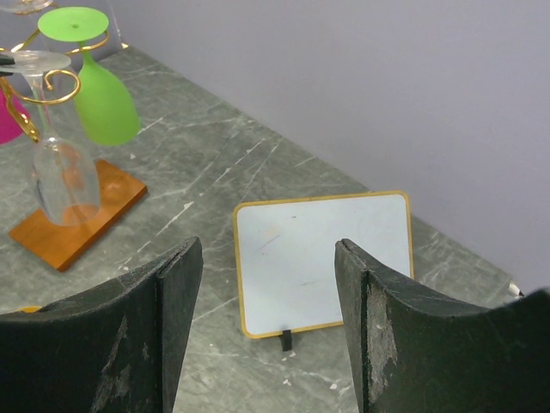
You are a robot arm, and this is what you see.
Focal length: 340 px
Measure point <83, 82> to point <378, 310>, straight line.
a: 19.3 inches
b: 33.2 inches
=> a
Can you tell if point <81, 206> is more than 20 inches away from the camera?
a: Yes
b: No
=> b
How far does the camera sit from point <5, 224>?
a: 47.1 inches
b: 12.0 inches
c: 23.8 inches
=> c
Roughly how far is point <417, 221> from point <81, 206> in the actual scene?
a: 11.1 inches
b: 24.1 inches
c: 2.4 inches
d: 5.1 inches
=> b
So how far away from us is point <333, 32> in this picture?
a: 22.2 inches
b: 5.2 inches
c: 10.8 inches
=> a
How far into the scene is point <417, 221>, counting from the camera?
a: 15.7 inches
b: 28.1 inches
=> b
10 inches — is point <83, 82> closer than that to the camera?
a: No
b: Yes
=> a
What's nearer the camera in this picture, point <378, 310> or point <106, 275>?
a: point <378, 310>
b: point <106, 275>
=> a
